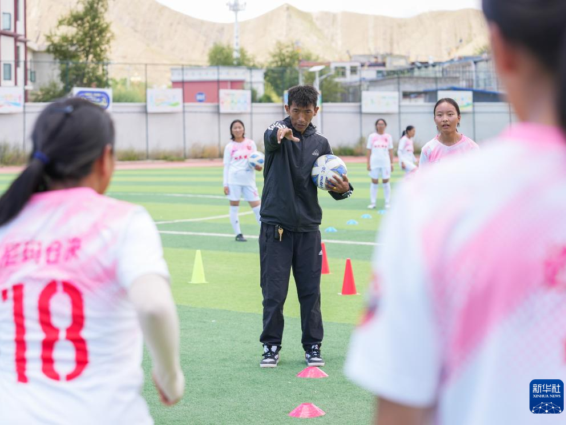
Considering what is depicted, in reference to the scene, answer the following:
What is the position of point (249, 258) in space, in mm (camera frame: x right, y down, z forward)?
(-510, 702, 12914)

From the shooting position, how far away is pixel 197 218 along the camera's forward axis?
1848 centimetres

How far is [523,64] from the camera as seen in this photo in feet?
5.05

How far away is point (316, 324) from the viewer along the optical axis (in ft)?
23.3

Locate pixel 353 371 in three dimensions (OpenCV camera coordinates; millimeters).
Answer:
(129, 291, 1553)

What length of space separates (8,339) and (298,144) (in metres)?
4.80

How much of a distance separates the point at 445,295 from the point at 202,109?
5178 centimetres

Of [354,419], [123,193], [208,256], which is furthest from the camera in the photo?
[123,193]

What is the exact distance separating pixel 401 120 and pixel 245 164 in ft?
138

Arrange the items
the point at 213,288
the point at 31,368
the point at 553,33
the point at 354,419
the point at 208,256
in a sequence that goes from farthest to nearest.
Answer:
the point at 208,256, the point at 213,288, the point at 354,419, the point at 31,368, the point at 553,33

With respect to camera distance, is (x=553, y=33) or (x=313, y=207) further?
(x=313, y=207)

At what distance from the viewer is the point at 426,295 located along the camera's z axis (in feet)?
4.92

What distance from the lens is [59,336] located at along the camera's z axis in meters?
2.45

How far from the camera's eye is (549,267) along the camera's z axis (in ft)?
5.04

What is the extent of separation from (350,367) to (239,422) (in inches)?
163

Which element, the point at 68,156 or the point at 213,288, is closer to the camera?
the point at 68,156

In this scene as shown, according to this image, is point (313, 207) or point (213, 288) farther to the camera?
point (213, 288)

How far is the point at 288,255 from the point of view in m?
7.09

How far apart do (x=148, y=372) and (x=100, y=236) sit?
4668 mm

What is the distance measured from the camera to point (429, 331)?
4.97 ft

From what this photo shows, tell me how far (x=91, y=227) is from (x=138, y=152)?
48102 millimetres

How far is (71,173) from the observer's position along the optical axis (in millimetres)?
2492

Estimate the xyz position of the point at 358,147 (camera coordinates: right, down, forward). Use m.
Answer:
(4.77, -4.12, 53.72)
